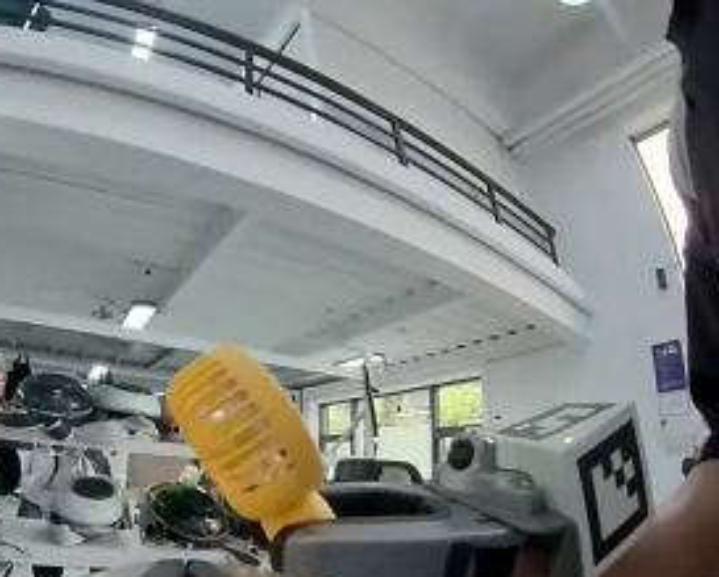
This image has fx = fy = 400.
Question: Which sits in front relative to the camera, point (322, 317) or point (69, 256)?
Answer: point (69, 256)

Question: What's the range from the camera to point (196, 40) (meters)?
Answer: 2.28

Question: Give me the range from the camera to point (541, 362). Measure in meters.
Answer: 4.68

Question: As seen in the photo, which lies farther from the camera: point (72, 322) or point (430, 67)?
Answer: point (430, 67)

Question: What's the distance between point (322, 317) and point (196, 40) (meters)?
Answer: 2.67

